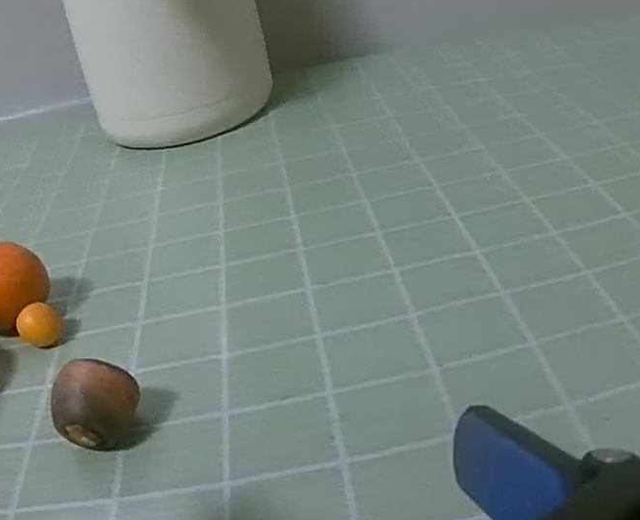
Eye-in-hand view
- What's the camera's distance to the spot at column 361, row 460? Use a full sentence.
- The distance between the lens and the spot at column 361, row 460 is 223mm.
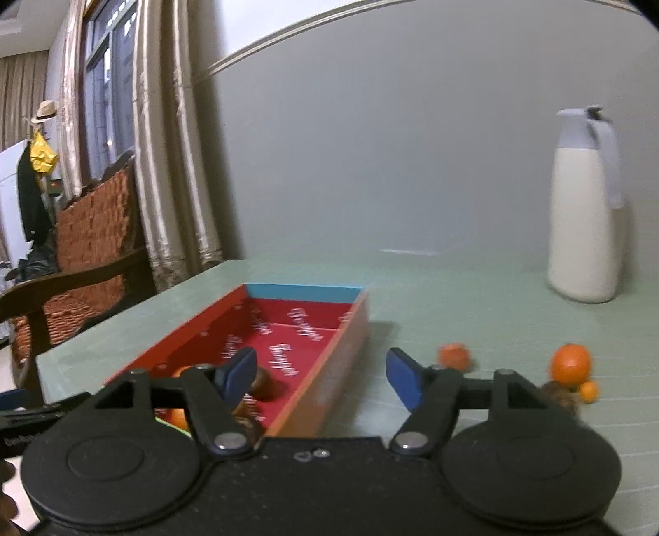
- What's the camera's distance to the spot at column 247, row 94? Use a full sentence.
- The distance between the lens and the spot at column 247, row 94 is 647mm.
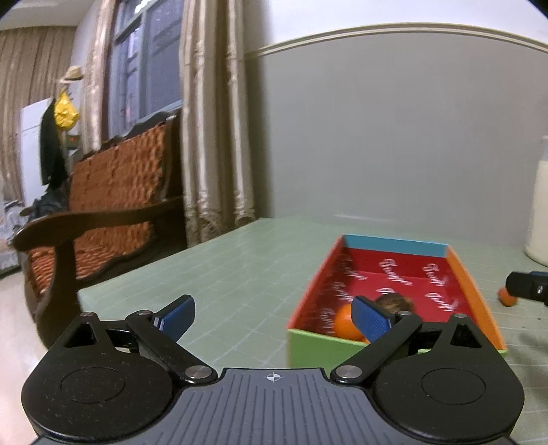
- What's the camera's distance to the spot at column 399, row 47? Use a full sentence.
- The distance between the lens and the spot at column 399, row 47 is 461mm.
